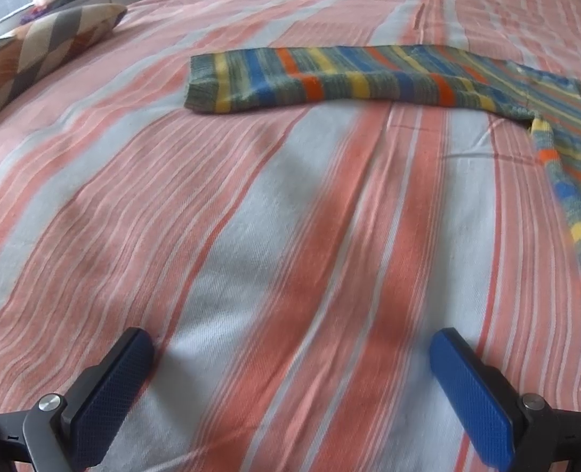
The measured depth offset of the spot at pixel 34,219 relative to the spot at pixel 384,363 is 0.04m.
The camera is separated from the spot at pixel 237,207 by 0.13m.
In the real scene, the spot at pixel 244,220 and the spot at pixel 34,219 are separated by 0.11m, point to point.
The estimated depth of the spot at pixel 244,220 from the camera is 0.12m.
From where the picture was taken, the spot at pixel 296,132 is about 0.16m away.
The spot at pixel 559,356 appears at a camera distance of 0.08m.
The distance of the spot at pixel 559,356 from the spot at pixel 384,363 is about 0.07m.
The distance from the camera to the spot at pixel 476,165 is 0.14m.
